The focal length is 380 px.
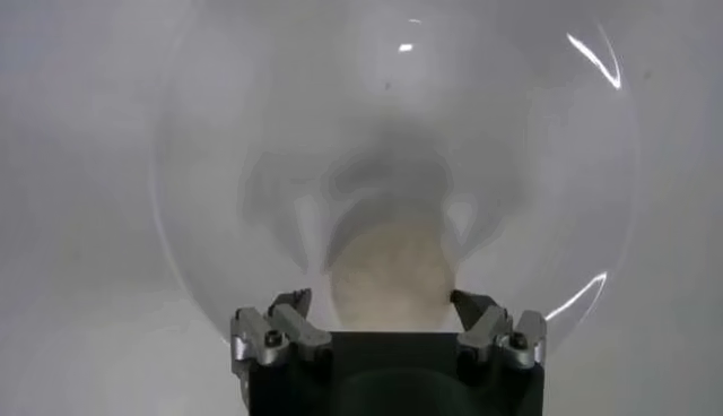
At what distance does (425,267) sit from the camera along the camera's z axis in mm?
255

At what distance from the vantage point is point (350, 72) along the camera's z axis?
25.5 centimetres

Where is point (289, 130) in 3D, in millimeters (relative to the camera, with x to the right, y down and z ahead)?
(-51, -55, 252)

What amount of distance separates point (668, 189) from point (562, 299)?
121 mm

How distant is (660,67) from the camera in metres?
0.28

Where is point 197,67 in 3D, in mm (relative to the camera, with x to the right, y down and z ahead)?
(-106, -91, 233)

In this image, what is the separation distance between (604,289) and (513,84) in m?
0.17

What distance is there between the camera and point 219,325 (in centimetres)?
25.2

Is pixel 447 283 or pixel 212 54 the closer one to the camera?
pixel 212 54

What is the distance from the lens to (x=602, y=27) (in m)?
0.28

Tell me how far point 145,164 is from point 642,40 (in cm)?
37.2

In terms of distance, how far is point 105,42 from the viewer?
24.1 cm

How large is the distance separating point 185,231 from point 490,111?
8.95 inches

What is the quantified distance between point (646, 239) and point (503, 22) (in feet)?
0.65

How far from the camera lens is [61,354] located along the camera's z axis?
0.24 meters

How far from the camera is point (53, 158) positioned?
0.24 m

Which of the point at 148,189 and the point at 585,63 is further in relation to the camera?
the point at 585,63

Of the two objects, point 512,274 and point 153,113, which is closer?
point 153,113

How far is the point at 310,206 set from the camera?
0.840 ft

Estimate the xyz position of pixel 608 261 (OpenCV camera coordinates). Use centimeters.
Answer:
(18.5, 3.7, 28.3)

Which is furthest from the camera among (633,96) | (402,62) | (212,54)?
(633,96)

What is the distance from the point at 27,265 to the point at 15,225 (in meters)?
0.03

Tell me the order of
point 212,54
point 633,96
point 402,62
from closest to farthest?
point 212,54 → point 402,62 → point 633,96
